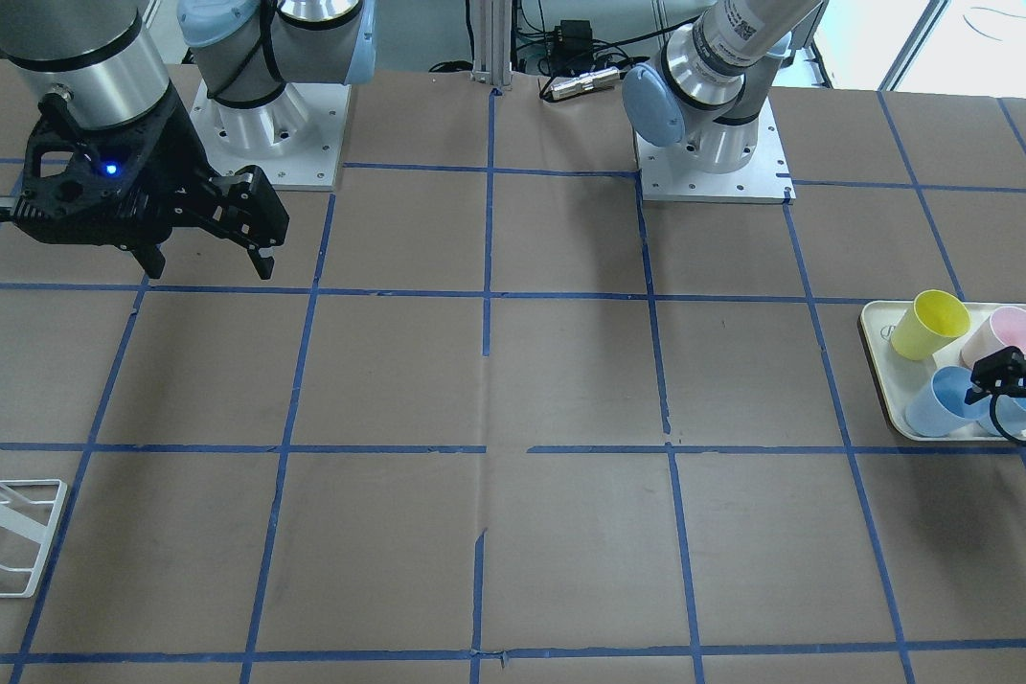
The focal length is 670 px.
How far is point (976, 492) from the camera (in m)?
0.858
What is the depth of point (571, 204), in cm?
106.2
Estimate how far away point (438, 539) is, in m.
0.797
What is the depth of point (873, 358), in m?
0.941
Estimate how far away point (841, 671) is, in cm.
74.2
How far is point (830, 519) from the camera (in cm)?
82.9
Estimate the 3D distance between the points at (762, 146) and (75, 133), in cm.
101.0
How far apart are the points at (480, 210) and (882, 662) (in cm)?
79.8
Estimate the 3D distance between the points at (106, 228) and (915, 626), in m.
0.877
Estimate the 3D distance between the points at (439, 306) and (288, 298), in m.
0.214
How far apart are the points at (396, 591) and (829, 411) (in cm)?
60.5
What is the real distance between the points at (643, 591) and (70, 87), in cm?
70.1
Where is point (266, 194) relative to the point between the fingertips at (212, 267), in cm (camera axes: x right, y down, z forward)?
7.2, -4.6, -6.4
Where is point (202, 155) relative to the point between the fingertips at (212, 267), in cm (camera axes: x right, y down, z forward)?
3.9, -6.7, -9.5
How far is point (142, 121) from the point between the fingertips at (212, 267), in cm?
17.0
